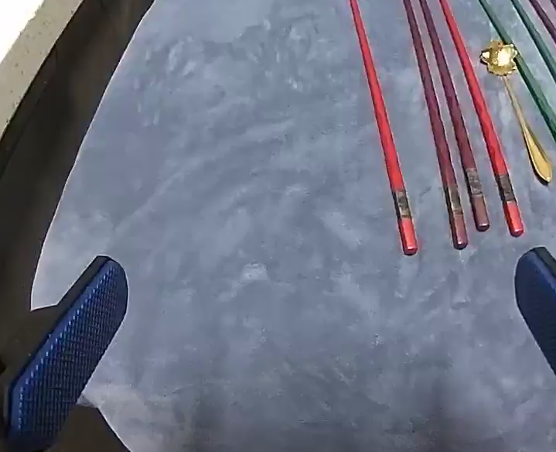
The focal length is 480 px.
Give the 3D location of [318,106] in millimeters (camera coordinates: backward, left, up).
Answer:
(-323, -28, 83)

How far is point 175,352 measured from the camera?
26.9 centimetres

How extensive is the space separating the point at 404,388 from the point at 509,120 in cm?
19.0

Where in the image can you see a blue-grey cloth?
(237, 155)

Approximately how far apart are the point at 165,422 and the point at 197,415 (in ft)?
0.068

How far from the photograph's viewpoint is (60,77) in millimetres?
394

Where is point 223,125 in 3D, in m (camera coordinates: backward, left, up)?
(-0.331, 0.039, 0.070)

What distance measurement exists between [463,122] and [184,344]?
0.739 feet

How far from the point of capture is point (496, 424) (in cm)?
21.8

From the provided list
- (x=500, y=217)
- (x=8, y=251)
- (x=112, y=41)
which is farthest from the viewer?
(x=112, y=41)

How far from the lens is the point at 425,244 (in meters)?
0.269

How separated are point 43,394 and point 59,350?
10 mm

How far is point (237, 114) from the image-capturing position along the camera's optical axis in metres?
0.332

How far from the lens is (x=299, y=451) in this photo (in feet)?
0.774

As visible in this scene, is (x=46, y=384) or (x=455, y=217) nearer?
(x=46, y=384)

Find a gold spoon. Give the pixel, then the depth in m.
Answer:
(520, 108), 0.294 m

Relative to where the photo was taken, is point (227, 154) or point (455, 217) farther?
point (227, 154)

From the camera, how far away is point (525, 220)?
0.261 meters

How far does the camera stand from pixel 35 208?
1.238 feet
